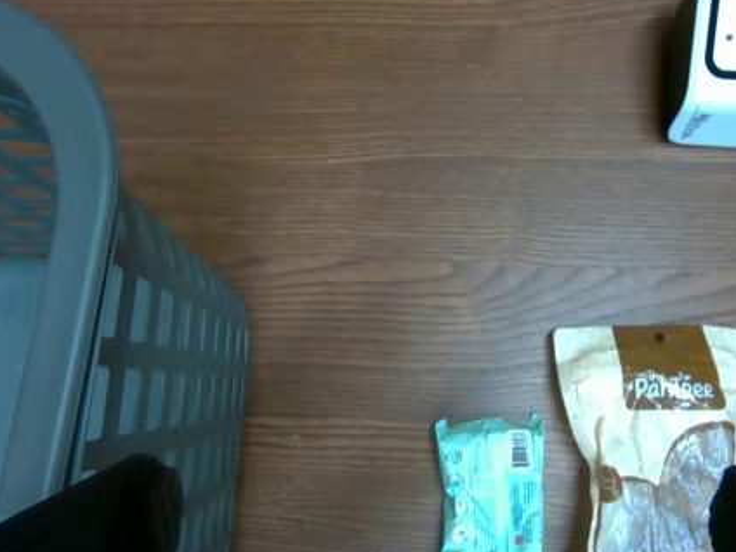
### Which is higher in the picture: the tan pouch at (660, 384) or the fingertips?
the tan pouch at (660, 384)

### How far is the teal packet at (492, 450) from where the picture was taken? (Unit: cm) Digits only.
39.6

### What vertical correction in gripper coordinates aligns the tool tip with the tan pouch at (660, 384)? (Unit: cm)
15.8 down

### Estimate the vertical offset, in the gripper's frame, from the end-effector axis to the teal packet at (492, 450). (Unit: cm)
20.3 down

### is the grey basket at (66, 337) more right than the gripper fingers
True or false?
false

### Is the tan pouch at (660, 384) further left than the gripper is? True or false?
false

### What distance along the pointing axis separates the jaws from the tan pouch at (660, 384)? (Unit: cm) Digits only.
25.2

